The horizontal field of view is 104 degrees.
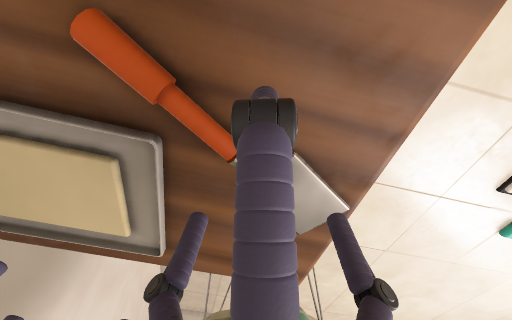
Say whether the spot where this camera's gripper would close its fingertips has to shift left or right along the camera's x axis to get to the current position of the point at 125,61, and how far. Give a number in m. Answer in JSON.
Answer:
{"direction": "left", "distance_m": 0.079}

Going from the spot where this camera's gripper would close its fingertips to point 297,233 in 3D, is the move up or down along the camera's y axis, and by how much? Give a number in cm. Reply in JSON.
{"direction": "down", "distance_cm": 5.8}

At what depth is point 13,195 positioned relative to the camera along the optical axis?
18.9 centimetres

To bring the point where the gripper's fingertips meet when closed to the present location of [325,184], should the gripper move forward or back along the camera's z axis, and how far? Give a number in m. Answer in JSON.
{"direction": "forward", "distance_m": 0.041}

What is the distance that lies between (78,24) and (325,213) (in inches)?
8.46

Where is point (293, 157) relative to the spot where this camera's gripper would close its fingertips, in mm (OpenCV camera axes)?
(23, -20, 28)

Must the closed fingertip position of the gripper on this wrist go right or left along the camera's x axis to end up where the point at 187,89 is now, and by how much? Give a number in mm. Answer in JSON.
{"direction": "left", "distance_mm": 54}

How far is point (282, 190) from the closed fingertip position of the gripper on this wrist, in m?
0.090

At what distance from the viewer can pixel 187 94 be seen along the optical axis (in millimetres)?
142

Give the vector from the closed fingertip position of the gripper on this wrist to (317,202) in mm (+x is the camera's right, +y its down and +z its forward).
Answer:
(49, 21, 52)

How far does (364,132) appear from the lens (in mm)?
152

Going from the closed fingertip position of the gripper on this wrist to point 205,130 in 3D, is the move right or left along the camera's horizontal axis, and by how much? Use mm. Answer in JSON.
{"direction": "left", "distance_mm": 40}

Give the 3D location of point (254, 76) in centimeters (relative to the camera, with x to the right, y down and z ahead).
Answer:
(-0.1, -5.5, 13.4)

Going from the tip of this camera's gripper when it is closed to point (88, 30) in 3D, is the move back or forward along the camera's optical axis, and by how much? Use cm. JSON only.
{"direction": "back", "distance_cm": 2.7}

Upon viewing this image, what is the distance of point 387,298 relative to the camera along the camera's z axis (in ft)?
0.317

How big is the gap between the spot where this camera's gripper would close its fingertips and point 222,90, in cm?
7.3

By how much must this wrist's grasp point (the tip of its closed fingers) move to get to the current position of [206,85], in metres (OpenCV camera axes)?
(-0.040, -0.069, 0.007)

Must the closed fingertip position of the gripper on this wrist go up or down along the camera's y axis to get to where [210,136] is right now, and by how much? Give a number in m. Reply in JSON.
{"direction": "up", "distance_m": 0.034}
